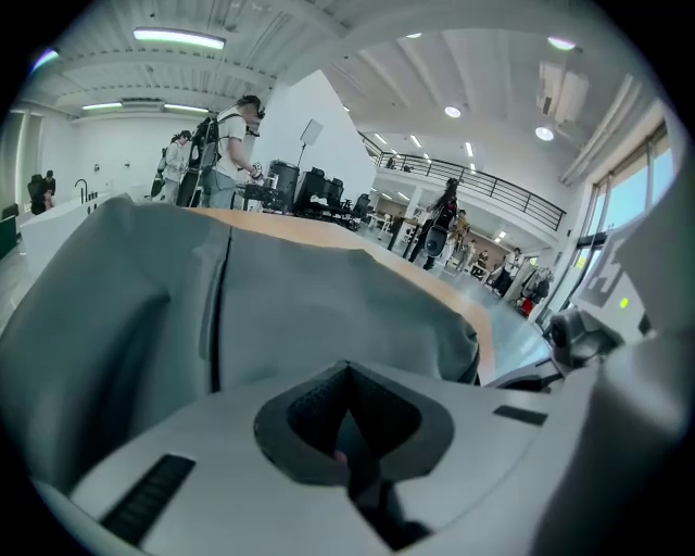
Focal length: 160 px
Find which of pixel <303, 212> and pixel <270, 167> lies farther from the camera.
pixel <303, 212>
